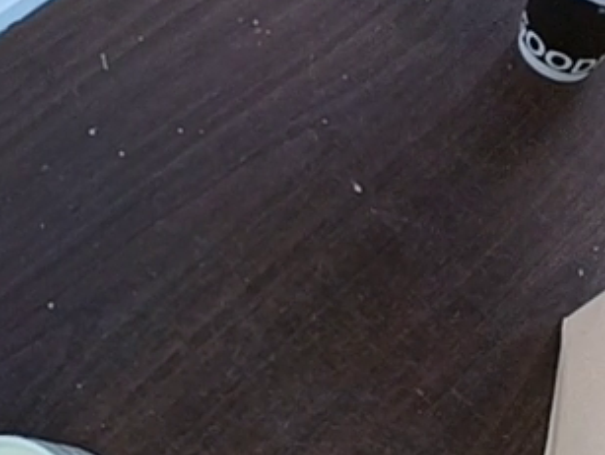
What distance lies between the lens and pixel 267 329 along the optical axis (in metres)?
0.372

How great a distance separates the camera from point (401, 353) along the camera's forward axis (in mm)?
368

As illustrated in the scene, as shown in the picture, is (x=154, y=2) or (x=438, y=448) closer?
(x=438, y=448)

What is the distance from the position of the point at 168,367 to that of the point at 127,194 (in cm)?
11.6

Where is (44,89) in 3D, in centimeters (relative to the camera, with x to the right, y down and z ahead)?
(-18.2, -10.1, 44.3)

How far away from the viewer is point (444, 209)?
40.9 cm

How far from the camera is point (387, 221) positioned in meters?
0.405

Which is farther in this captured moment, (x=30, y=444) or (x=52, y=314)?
(x=52, y=314)

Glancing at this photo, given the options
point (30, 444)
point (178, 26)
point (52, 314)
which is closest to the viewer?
point (30, 444)

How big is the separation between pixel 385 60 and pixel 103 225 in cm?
22.5

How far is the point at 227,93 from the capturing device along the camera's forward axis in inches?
17.45

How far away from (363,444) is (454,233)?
5.54 inches

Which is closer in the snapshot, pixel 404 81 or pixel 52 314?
pixel 52 314

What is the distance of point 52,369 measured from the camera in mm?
356

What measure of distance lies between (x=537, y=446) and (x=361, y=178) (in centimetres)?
19.4

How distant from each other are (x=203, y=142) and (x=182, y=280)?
0.096m

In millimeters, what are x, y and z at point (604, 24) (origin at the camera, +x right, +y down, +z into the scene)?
(197, -135, 392)

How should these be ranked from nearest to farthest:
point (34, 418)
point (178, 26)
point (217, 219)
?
point (34, 418) < point (217, 219) < point (178, 26)

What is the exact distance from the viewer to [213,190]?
0.410 metres

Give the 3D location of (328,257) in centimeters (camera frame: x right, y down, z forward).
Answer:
(1.5, 1.7, 39.3)

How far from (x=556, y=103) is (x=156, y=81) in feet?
0.929

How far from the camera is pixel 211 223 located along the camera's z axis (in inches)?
15.75

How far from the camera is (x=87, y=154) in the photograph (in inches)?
16.52
